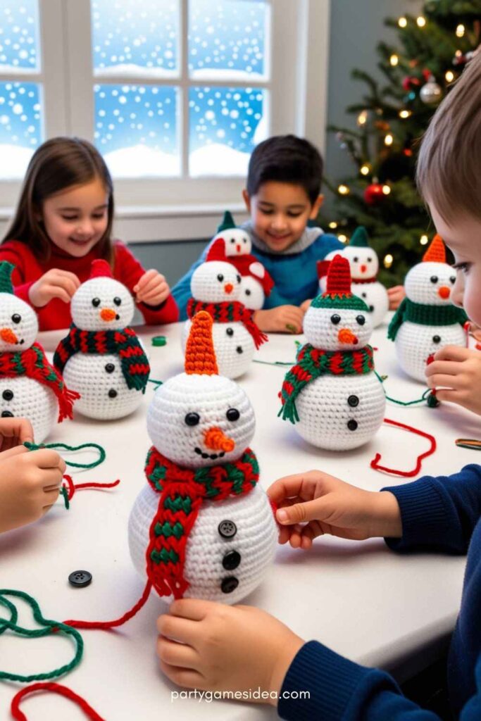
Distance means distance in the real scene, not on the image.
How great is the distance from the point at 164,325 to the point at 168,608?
968mm

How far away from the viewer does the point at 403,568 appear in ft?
1.98

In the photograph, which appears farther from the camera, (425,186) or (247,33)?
(247,33)

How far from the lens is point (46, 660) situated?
483 millimetres

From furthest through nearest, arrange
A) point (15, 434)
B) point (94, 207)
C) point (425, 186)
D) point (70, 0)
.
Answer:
point (70, 0), point (94, 207), point (15, 434), point (425, 186)

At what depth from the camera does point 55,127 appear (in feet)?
7.20

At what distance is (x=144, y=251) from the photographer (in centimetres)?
237

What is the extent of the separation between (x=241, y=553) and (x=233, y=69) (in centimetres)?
225

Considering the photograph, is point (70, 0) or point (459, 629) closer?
point (459, 629)

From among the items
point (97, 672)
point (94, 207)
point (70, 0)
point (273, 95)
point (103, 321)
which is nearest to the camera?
point (97, 672)

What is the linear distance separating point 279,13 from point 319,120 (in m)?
0.37

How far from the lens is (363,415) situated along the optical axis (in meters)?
0.80

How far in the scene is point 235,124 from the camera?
8.23ft

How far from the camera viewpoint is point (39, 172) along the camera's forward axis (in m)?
1.50

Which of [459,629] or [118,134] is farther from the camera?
[118,134]

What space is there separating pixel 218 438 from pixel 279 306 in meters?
1.00

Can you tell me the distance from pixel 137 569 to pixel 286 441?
36 cm

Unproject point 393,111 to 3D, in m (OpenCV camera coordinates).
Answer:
(0.51, -0.84, 2.37)

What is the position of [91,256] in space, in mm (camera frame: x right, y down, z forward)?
(-345, -240, 1632)

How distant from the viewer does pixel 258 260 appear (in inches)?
66.7

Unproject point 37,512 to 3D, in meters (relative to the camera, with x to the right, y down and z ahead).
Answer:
(-0.17, 0.13, 0.61)

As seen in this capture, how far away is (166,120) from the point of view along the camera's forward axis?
2.38 m

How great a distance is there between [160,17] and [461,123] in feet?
6.71
